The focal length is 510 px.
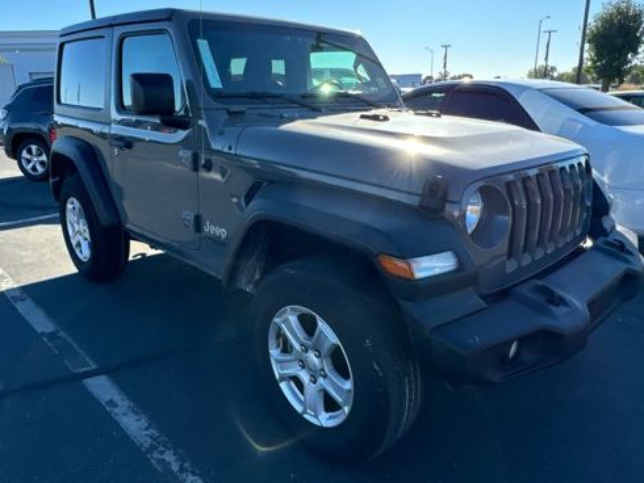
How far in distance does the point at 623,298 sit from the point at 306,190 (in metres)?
1.83

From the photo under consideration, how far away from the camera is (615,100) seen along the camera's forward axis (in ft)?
17.6

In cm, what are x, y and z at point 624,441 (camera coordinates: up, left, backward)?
(-103, -156, -262)

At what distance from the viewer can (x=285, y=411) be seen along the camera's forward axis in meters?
2.61

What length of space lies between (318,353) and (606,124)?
12.6 ft

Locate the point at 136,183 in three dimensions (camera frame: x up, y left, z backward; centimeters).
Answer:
(43, 135, -373)

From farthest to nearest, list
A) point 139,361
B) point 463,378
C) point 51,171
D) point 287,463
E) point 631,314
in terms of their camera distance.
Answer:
point 51,171, point 631,314, point 139,361, point 287,463, point 463,378

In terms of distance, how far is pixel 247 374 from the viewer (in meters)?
3.20

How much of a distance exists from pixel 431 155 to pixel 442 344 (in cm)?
80

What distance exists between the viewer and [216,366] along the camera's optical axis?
129 inches

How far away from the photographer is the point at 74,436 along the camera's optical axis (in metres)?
2.66

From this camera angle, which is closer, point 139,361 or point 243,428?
point 243,428

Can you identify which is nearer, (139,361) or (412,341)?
(412,341)

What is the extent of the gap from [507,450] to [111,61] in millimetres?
3631

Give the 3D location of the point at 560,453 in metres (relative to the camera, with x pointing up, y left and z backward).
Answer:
(-1.05, -1.18, -2.54)

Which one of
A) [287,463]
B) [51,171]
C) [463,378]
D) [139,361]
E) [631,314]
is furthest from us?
[51,171]

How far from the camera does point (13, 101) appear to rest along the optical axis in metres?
9.82

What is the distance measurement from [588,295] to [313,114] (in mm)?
1841

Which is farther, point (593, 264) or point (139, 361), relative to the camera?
point (139, 361)

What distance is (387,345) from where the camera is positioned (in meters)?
2.10

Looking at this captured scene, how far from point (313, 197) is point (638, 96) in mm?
8552

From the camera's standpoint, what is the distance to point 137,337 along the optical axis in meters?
3.67

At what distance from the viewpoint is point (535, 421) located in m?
2.77
